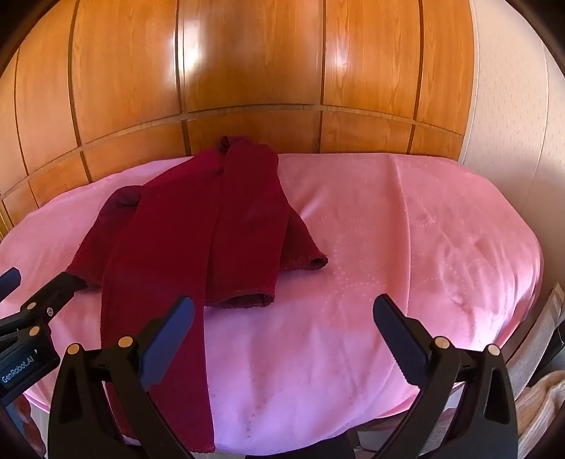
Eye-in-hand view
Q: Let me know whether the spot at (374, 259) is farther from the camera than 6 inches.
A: yep
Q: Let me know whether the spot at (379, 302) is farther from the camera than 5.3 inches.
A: nope
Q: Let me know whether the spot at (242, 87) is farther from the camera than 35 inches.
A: nope
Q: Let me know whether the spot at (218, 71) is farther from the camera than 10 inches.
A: yep
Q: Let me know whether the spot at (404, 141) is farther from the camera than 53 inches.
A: nope
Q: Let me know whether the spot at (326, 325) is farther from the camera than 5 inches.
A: yep
